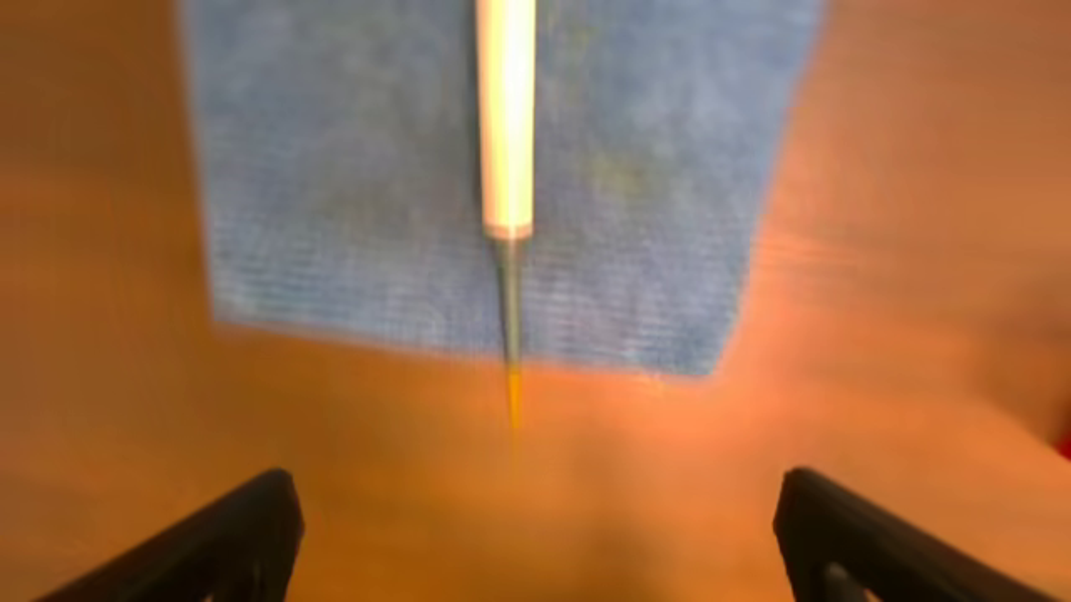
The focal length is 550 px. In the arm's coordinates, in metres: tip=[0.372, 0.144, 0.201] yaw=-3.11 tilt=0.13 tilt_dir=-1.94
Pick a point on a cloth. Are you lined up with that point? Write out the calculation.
Cloth: at (332, 81)
Going straight down, the gripper lands at: (533, 235)
Gap right in the picture: about -0.099 m
Gap up in the picture: about 0.080 m
Picture right, in the arm's axes = (cos(yaw), sin(yaw)) = (cos(-3.11), sin(-3.11)) = (-1.000, -0.032)
Picture up, in the arm's axes = (-sin(yaw), cos(yaw)) = (0.032, -1.000)
Move = gap right * picture right + gap up * picture up = -0.099 * (-1.000, -0.032) + 0.080 * (0.032, -1.000) = (0.102, -0.077) m
Target = tip + move = (0.372, 0.144) + (0.102, -0.077) = (0.474, 0.067) m
Distance to move = sqrt(0.102^2 + (-0.077)^2) = 0.128 m
Lined up (within 0.02 m)? 0.128 >= 0.02, so no
